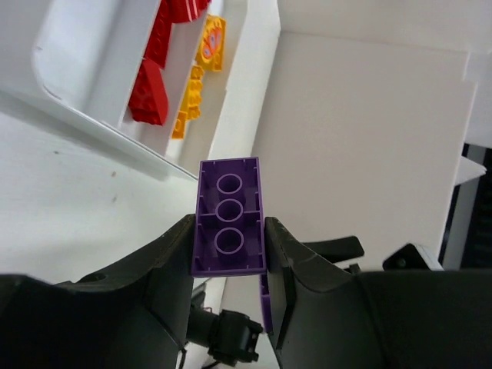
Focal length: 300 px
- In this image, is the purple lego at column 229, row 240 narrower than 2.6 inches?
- yes
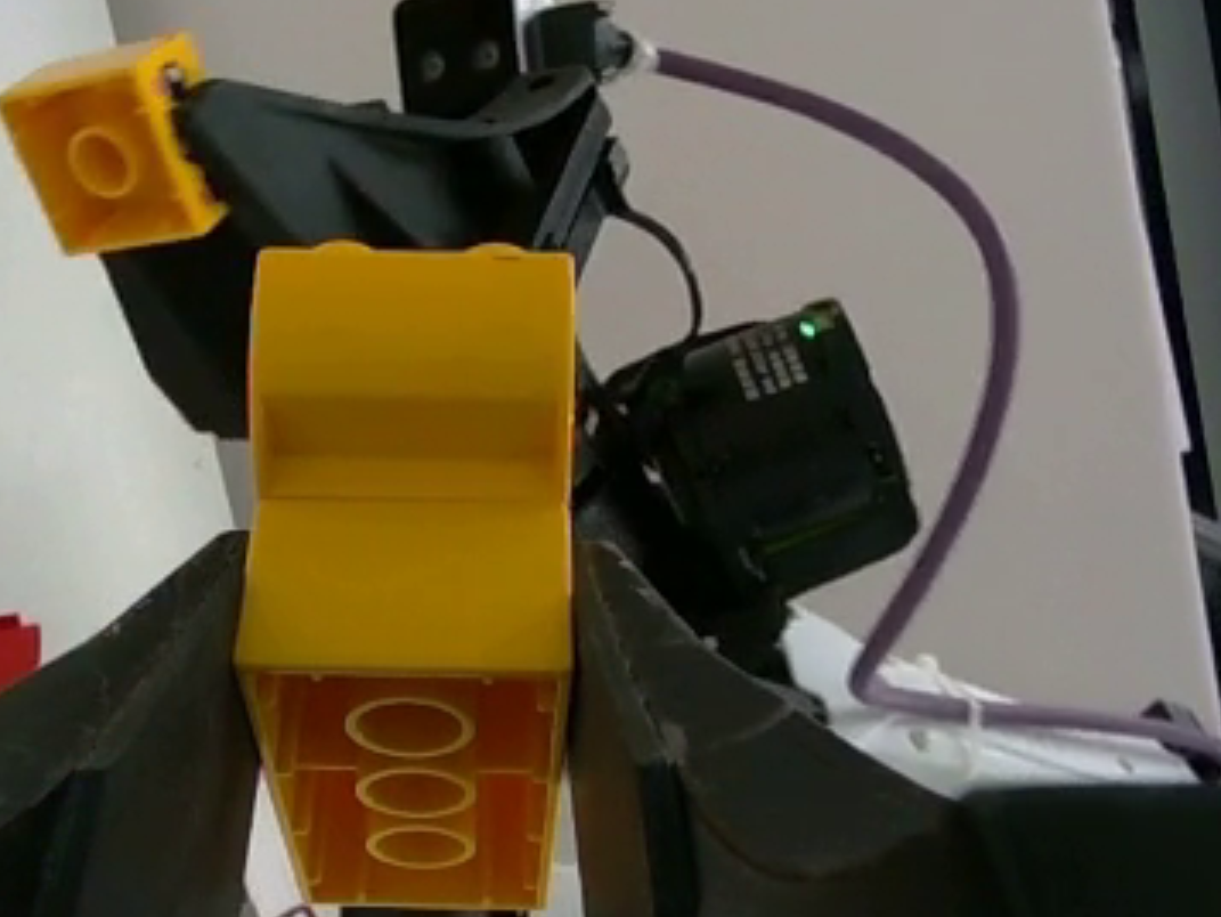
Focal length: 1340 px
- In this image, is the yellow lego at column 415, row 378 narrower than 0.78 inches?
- no
